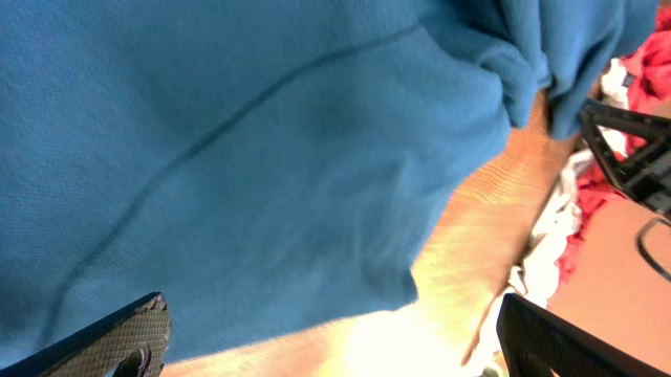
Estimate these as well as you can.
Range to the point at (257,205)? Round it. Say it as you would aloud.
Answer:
fourteen centimetres
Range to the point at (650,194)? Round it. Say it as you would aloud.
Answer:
twenty-eight centimetres
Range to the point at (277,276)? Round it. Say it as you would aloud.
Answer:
seventeen centimetres
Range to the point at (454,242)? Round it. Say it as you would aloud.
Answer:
thirty-one centimetres
